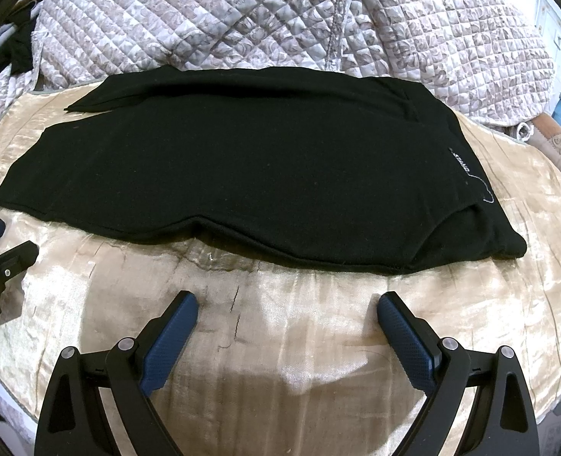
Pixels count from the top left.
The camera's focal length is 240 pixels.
<question>Range to pixel <325, 409>?
a: 0.146 m
b: 0.080 m
c: 0.269 m</question>
<answer>b</answer>
<question>What's the depth to pixel <259, 331>?
a: 0.062 m
b: 0.103 m</question>
<answer>b</answer>
<question>Depth-wise, which is further back, pixel <186, 128> or pixel <326, 174>?
a: pixel <186, 128>
b: pixel <326, 174></question>
<answer>a</answer>
<question>Which one is farther, camera-wise: pixel <166, 341> or pixel <221, 81>?
a: pixel <221, 81>
b: pixel <166, 341></question>
<answer>a</answer>
<question>Could you estimate how far pixel <140, 141> is from the camera?
a: 0.053 m
b: 0.168 m
c: 0.094 m
d: 0.029 m</question>
<answer>b</answer>
<question>If I drew a straight line from pixel <221, 81> to pixel <326, 174>, how long would it be?
a: 0.177 m
b: 0.110 m
c: 0.069 m
d: 0.043 m</question>
<answer>a</answer>
